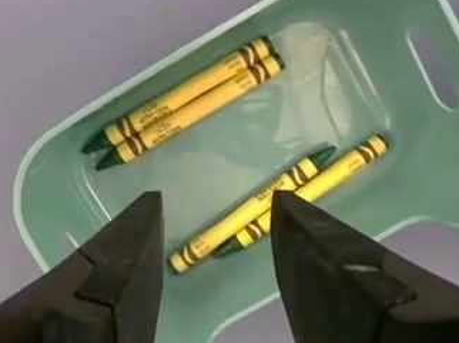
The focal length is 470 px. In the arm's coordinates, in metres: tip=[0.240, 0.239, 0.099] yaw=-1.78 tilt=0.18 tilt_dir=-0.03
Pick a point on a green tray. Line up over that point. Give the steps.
Green tray: pixel (438, 150)
Spot straight below the gripper: (210, 132)
Offset right in the picture ≈ 0.088 m
Offset up in the picture ≈ -0.002 m
Picture right, in the arm's axes = (cos(yaw), sin(yaw)) = (cos(-1.78), sin(-1.78)) = (-0.208, -0.978)
Picture up, in the arm's axes = (-sin(yaw), cos(yaw)) = (0.978, -0.208)
Move = offset right × picture right + offset up × picture up = 0.088 × (-0.208, -0.978) + (-0.002) × (0.978, -0.208) = (-0.020, -0.086) m
Target = tip + move = (0.240, 0.239) + (-0.020, -0.086) = (0.220, 0.153) m
Distance to move = √((-0.020)² + (-0.086)²) = 0.088 m
Lined up to begin with (within 0.02 m)? 0.088 ≥ 0.02, so no
